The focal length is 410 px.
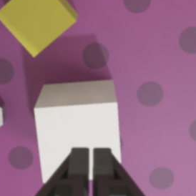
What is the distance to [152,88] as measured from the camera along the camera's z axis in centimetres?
22.5

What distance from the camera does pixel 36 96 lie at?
22.6cm

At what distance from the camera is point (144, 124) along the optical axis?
232mm

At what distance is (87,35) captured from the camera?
8.48 inches

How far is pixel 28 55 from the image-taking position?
218 mm

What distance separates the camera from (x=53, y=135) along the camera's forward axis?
0.630ft

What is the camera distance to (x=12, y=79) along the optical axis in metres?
0.222

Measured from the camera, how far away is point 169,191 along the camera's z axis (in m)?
0.246

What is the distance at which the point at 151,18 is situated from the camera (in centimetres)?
21.3
